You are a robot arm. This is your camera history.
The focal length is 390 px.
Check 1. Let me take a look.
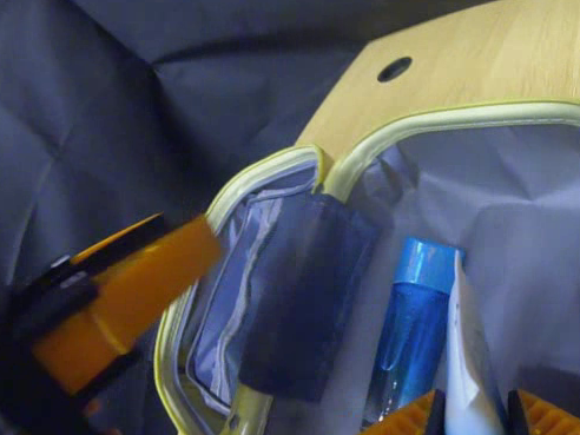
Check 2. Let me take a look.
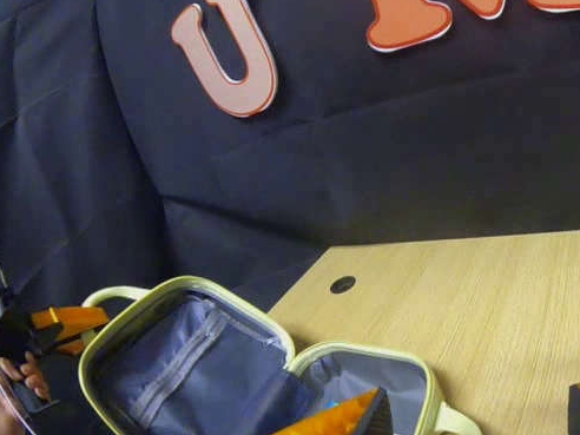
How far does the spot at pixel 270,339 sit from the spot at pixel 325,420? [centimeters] 40 cm
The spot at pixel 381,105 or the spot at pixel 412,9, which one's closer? the spot at pixel 412,9
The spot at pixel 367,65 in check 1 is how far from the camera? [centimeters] 51 cm
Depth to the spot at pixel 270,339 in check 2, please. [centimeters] 51 cm
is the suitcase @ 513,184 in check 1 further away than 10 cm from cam yes
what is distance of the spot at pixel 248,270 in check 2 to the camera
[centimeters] 92 cm
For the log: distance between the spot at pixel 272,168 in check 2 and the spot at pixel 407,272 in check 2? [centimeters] 33 cm
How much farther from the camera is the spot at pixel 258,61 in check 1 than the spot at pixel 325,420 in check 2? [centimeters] 52 cm
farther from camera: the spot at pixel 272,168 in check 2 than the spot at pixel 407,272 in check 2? yes
